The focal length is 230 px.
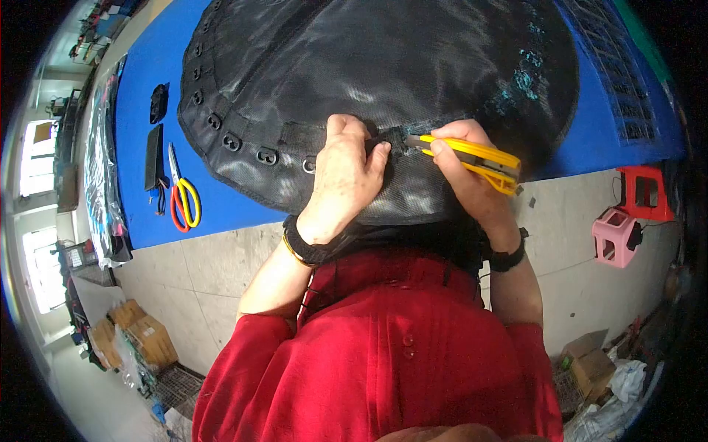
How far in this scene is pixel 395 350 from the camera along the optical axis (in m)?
0.172

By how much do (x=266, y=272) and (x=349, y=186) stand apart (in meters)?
0.161

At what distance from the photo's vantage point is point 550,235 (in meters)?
0.843

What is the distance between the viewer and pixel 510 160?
6.74 inches

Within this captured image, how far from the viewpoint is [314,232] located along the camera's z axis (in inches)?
9.92

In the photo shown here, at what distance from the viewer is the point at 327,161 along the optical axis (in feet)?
0.820

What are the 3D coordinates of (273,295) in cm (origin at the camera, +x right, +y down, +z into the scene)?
(-10.5, 10.8, 28.1)

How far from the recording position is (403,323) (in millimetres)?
193

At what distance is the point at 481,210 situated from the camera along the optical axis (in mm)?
228

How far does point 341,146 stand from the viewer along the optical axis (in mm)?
241

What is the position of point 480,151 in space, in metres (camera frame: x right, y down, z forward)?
(0.130, -0.065, 0.197)

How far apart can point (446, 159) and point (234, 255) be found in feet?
4.492

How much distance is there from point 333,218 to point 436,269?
0.708 feet

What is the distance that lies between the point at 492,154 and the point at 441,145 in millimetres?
60

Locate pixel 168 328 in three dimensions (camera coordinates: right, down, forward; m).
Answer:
(-2.002, 1.235, 1.639)

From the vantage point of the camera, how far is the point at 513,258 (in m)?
0.247
